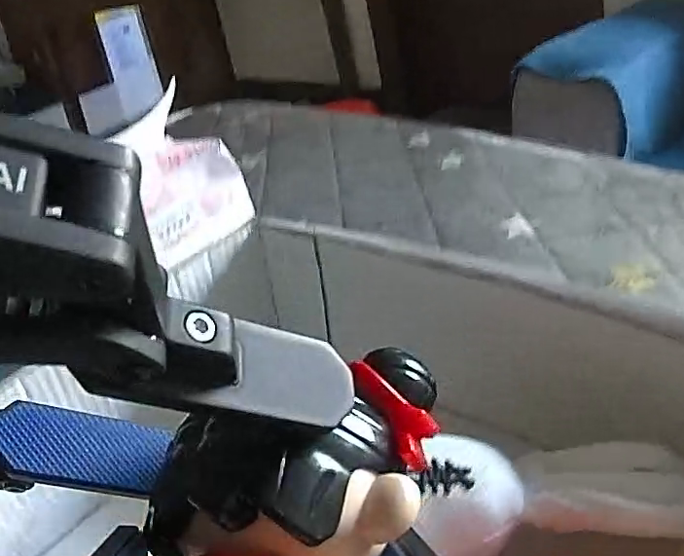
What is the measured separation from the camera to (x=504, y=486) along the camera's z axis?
0.194 meters

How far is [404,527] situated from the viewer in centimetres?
13.7

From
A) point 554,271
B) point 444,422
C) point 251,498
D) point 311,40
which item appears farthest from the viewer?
point 311,40

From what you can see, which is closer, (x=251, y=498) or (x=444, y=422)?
(x=251, y=498)

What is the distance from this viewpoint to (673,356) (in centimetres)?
20.7

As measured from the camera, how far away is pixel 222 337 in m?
0.122

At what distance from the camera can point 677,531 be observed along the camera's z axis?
179 mm

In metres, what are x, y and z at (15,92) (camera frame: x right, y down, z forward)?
(-1.942, -1.173, 3.987)

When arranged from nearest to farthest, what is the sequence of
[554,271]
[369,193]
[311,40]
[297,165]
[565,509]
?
[565,509] < [554,271] < [369,193] < [297,165] < [311,40]

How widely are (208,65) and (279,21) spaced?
47.3 centimetres

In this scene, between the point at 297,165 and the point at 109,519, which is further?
the point at 297,165

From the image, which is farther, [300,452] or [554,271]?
[554,271]

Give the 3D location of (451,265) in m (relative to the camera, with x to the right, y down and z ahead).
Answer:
(0.038, -0.005, 0.251)

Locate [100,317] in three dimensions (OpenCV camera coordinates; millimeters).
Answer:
(-34, 5, 98)

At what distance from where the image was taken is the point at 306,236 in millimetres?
288

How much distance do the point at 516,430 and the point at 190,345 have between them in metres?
0.178

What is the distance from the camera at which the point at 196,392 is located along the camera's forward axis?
122 mm

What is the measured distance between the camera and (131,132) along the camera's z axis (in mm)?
422

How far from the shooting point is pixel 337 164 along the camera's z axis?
545 millimetres

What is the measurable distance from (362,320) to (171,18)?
119.26 inches

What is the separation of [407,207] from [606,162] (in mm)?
149

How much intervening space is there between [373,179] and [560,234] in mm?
154

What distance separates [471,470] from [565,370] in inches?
2.45
